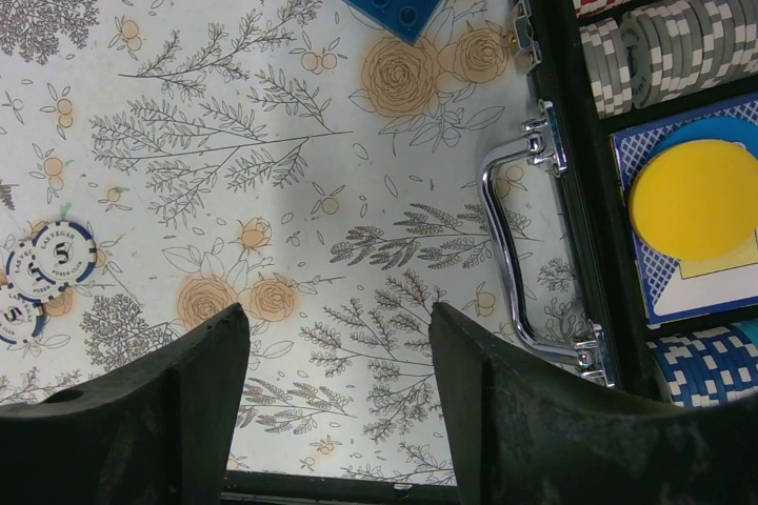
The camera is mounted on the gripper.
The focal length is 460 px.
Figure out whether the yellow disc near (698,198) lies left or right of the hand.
right
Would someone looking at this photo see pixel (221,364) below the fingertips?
yes
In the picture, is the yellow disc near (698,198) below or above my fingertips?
above
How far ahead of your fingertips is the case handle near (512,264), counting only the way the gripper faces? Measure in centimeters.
6.7
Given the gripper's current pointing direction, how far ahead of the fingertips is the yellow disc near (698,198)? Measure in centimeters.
5.7
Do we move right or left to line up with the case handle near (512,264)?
right
